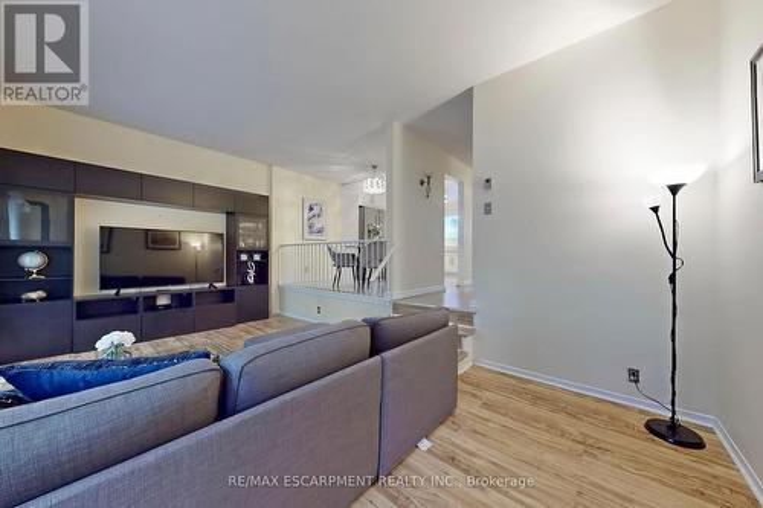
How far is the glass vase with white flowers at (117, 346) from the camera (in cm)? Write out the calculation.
Edges: (95, 343), (134, 343)
True span ~ 23.6 cm
Span in the image = 134 - 95 = 39 px
Focal length ~ 310 px
Distance from the camera = focal length * true span / span in the image = 310 * 23.6 / 39 = 187.6 cm
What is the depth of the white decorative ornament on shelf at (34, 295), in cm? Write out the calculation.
Edges: (21, 298), (47, 294)
True span ~ 29.3 cm
Span in the image = sqrt((47 - 21)**2 + (298 - 294)**2) = 26 px
Distance from the camera = focal length * true span / span in the image = 310 * 29.3 / 26 = 349.3 cm
